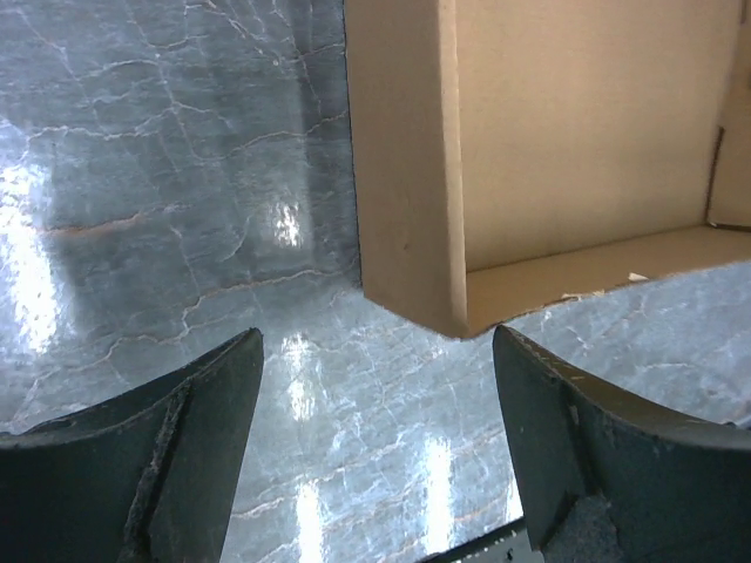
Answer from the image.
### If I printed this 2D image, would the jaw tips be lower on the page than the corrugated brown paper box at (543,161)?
yes

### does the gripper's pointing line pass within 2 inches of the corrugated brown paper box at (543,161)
no

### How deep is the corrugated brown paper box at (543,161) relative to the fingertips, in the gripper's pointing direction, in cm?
10.1 centimeters

